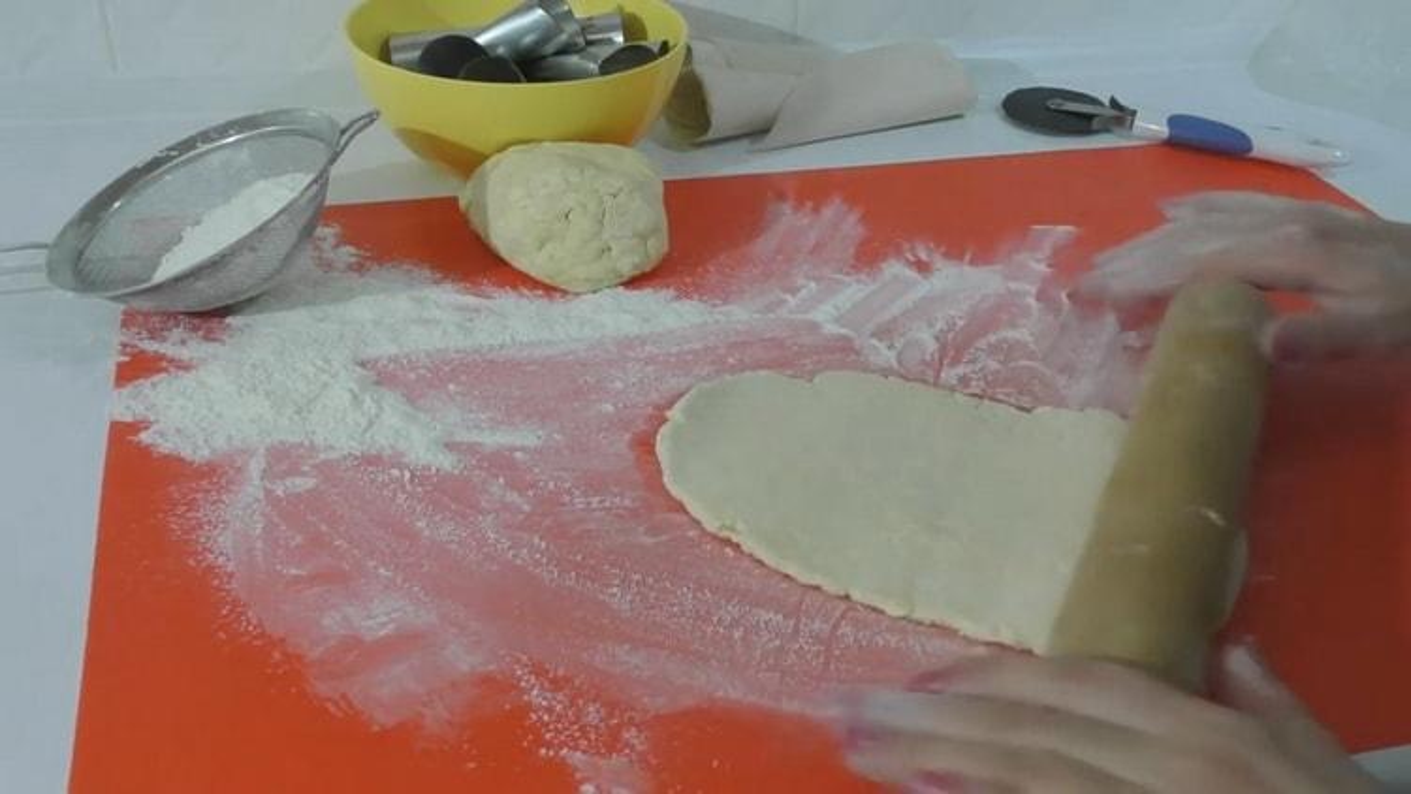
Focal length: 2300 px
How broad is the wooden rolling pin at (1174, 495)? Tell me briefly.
Looks like 59 millimeters.

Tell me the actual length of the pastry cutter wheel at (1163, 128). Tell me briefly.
Somewhere around 209 millimeters.

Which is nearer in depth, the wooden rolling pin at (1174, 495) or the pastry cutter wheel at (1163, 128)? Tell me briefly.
The closer one is the wooden rolling pin.

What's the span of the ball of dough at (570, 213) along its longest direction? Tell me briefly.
About 106 millimeters.

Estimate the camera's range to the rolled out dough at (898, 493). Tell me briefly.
I'd estimate 1049 millimeters.

